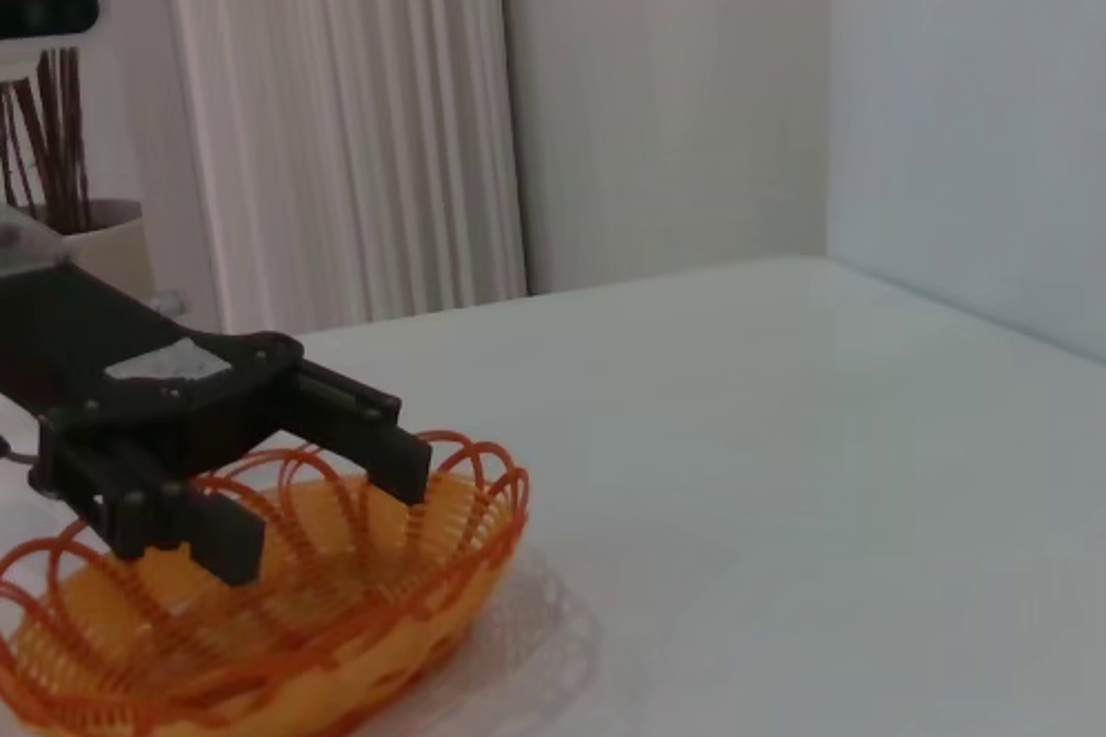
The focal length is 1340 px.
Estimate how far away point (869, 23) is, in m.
0.777
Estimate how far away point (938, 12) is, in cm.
71.5
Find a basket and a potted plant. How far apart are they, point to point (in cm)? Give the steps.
Basket: pixel (274, 691), depth ≈ 35.1 cm
Potted plant: pixel (23, 129), depth ≈ 209.5 cm
Offset in the image plane ≈ 101.4 cm
Depth offset = 209.5 - 35.1 = 174.4 cm
Total distance = sqrt(offset in the image plane^2 + depth offset^2) = sqrt(101.4^2 + 174.4^2) = 201.7 cm
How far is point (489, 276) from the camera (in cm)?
178.5
